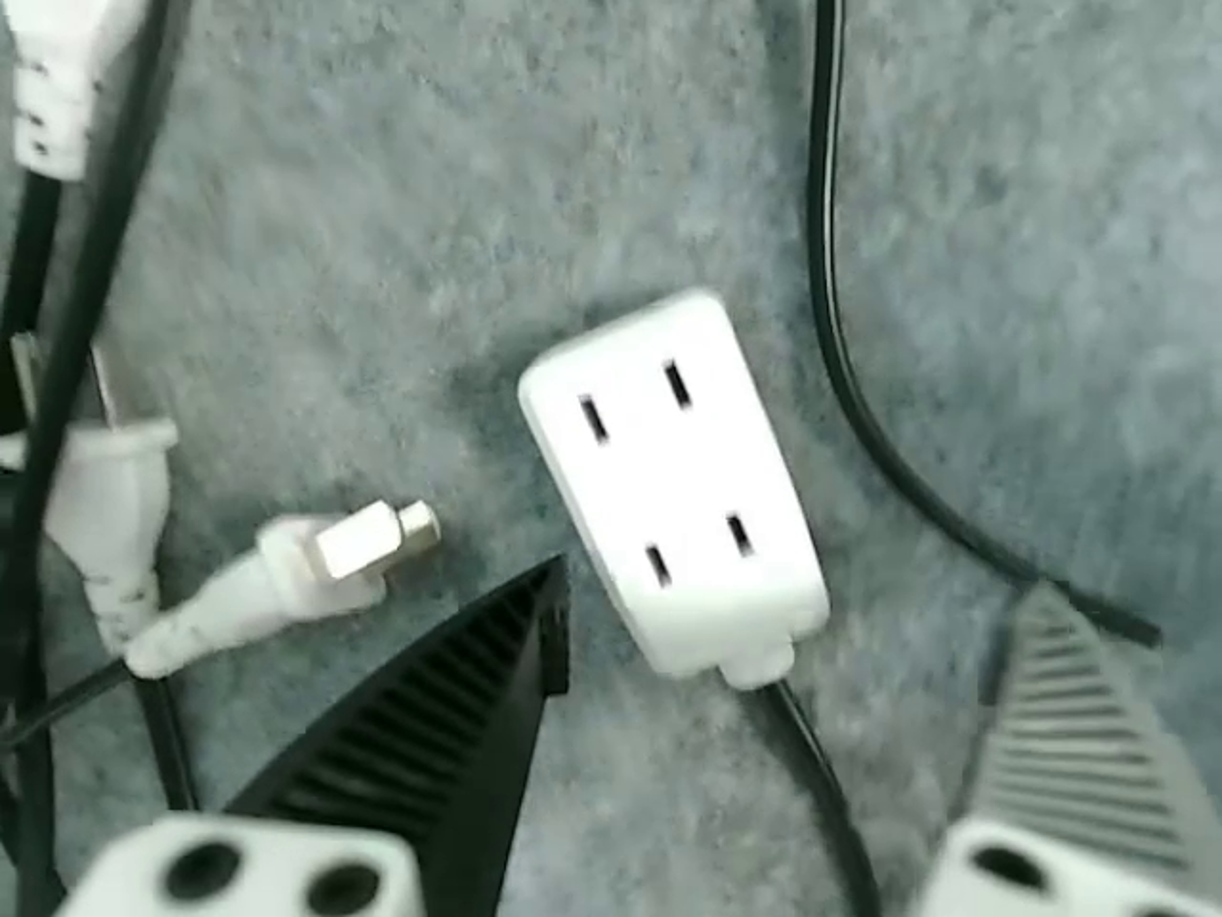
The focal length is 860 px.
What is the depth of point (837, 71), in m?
0.119
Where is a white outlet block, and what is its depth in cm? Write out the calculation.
Location: (678, 478)
Edge pixels: (608, 324), (759, 684)
Size in the image = √((759 − 608)² + (684 − 324)²) = 390 px
Actual size ≈ 5.8 cm
Depth = focal length × actual size ÷ size in the image = 860 × 5.8 ÷ 390 = 12.8 cm
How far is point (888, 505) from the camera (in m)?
0.133
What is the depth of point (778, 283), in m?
0.127
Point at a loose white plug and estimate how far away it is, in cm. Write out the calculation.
Location: (335, 554)
Edge pixels: (159, 617), (436, 524)
Size in the image = √((436 − 159)² + (617 − 524)²) = 292 px
Actual size ≈ 4.8 cm
Depth = focal length × actual size ÷ size in the image = 860 × 4.8 ÷ 292 = 14.1 cm
